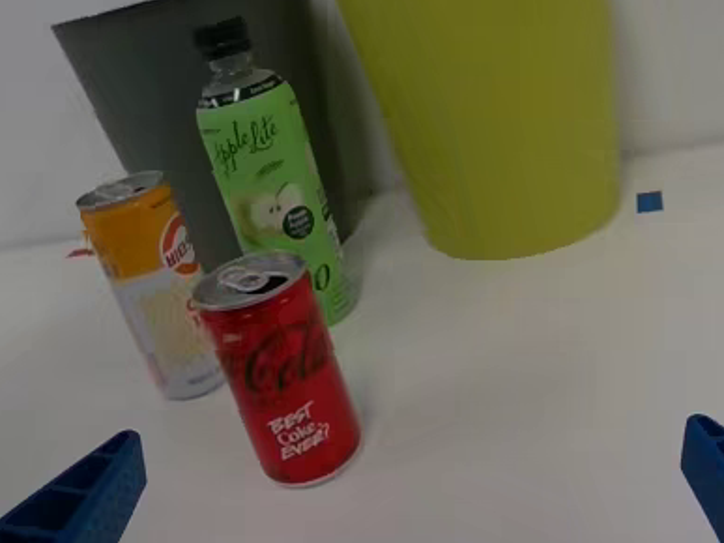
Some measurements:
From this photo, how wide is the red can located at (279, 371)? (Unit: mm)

Around 50mm across.

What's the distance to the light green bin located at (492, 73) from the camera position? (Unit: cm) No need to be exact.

46cm from the camera.

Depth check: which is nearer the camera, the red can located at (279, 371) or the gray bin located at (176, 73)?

The red can is nearer the lens.

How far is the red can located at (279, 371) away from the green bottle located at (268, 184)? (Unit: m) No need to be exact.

Somewhere around 0.16m.

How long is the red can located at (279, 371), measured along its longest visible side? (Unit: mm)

114mm or so.

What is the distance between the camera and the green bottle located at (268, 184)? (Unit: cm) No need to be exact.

The camera is 45cm from the green bottle located at (268, 184).

